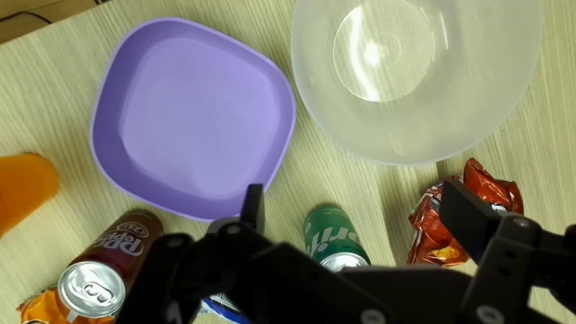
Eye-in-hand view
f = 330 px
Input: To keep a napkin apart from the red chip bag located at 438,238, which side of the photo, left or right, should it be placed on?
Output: left
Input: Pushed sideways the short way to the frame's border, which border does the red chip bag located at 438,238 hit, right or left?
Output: right
